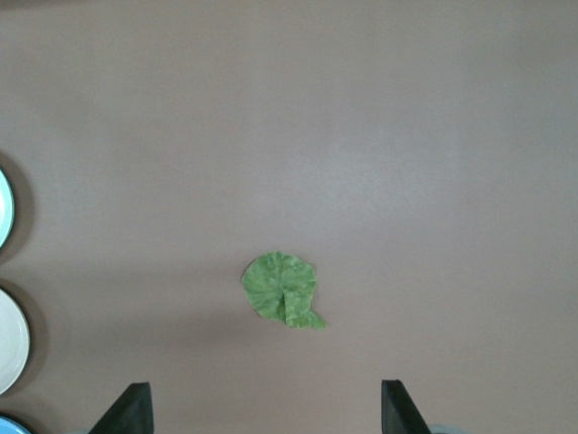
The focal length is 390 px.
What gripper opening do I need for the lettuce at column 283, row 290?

4.2 inches

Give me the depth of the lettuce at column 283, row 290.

23.8 inches

